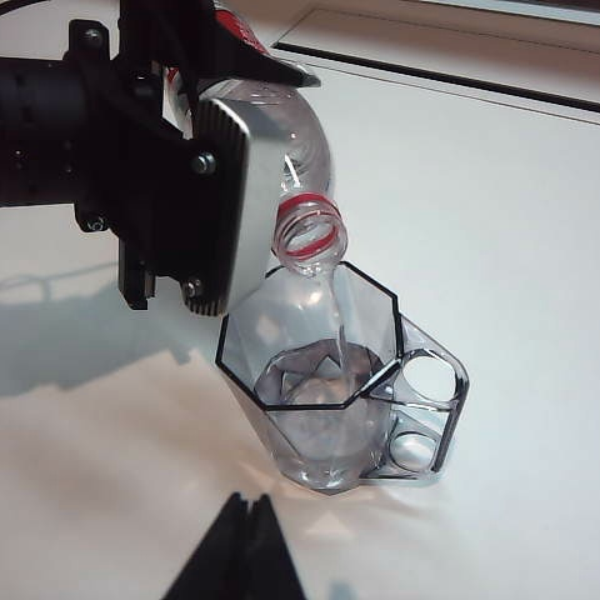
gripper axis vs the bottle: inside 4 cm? Yes
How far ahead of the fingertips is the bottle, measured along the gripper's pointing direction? 13.9 cm
